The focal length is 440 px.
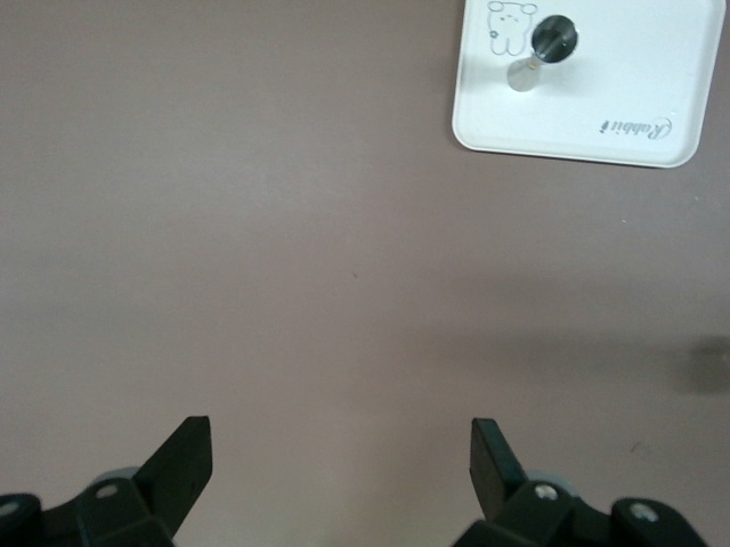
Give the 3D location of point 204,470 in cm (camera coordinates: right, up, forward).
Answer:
(-5.5, -6.5, 14.8)

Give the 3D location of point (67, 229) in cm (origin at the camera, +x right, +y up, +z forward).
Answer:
(-42.3, 6.9, 61.7)

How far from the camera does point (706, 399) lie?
60.4cm

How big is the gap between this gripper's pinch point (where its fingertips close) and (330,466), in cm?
52.7

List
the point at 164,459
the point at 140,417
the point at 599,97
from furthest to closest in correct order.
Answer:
the point at 140,417 → the point at 599,97 → the point at 164,459

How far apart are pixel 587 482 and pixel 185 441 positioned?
0.67 metres

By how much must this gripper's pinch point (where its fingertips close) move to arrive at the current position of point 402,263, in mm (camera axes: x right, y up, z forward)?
(56, 82, 437)

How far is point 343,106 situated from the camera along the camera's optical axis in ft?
1.89

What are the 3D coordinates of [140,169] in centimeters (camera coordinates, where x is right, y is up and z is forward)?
(-31.2, 15.0, 60.1)

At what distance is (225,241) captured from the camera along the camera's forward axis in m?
0.61

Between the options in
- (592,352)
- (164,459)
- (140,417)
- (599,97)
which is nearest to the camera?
(164,459)

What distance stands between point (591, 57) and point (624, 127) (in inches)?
3.84

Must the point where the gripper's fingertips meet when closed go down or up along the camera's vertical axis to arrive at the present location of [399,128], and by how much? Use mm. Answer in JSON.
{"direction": "up", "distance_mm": 259}

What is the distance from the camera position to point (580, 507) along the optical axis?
104 mm

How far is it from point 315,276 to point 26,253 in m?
0.42

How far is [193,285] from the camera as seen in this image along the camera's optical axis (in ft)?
2.03

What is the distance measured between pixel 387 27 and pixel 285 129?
0.18m

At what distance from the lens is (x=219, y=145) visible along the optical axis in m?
0.59

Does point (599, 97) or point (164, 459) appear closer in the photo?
point (164, 459)

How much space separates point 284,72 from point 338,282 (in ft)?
0.94

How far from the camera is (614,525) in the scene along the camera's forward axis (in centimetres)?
9.6

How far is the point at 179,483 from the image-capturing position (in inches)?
4.99

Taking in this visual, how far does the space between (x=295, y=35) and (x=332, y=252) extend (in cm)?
28.5

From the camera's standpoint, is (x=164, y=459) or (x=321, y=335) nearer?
(x=164, y=459)

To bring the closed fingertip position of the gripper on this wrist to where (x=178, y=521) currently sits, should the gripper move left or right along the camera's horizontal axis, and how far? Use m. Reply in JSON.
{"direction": "left", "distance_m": 0.044}

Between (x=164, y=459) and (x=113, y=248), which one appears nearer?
(x=164, y=459)

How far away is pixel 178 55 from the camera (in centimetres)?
57.9
